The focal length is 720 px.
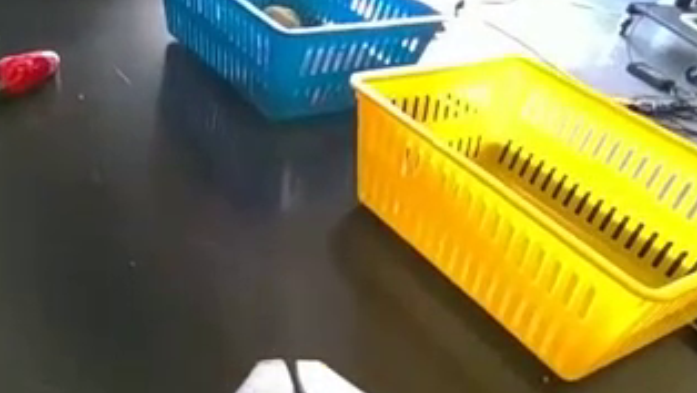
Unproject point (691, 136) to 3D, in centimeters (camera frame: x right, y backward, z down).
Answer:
(122.2, -288.4, -20.6)

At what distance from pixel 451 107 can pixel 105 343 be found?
20.6 cm

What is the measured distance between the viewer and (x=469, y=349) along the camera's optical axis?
0.915 feet

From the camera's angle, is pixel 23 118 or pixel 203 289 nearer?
pixel 203 289

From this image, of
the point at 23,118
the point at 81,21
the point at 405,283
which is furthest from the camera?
the point at 81,21

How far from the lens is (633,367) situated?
0.960 feet

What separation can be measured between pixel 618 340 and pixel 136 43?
0.33 meters

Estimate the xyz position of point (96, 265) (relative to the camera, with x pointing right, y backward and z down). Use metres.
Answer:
(-0.097, -0.270, 0.026)

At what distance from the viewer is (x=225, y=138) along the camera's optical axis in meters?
0.38

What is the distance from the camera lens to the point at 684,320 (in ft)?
1.01

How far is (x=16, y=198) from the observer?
294 millimetres

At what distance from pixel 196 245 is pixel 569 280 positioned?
141 mm

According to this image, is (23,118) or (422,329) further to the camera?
(23,118)

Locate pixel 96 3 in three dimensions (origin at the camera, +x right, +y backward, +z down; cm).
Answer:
(-17.4, -49.5, -13.4)

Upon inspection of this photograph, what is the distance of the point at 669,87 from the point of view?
327.0 centimetres

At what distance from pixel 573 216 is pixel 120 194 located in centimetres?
21.3

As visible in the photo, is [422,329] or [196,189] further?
[196,189]

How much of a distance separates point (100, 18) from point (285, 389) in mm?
438

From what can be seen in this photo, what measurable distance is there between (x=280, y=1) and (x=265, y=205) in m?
0.23

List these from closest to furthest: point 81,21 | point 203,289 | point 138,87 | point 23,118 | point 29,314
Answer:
point 29,314, point 203,289, point 23,118, point 138,87, point 81,21

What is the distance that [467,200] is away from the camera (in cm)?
28.4

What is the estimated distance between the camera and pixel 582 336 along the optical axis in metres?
0.26

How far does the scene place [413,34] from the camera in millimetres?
406
